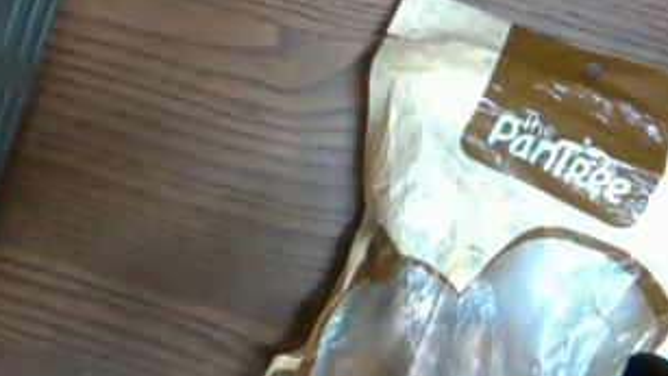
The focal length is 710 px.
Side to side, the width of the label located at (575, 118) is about 2.7 inches.
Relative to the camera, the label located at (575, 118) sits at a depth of 10.3 inches.
